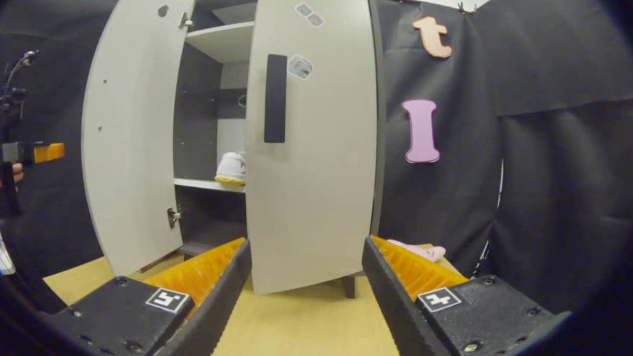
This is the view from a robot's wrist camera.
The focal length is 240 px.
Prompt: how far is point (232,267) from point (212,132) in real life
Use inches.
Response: Best guess: 27.6 in.

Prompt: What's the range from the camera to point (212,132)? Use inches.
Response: 27.8 in, roughly.

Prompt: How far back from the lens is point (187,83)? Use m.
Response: I'd estimate 0.522 m.

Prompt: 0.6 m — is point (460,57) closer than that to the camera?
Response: No

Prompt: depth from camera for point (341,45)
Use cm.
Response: Depth: 38.3 cm.

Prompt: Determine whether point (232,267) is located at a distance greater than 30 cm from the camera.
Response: No

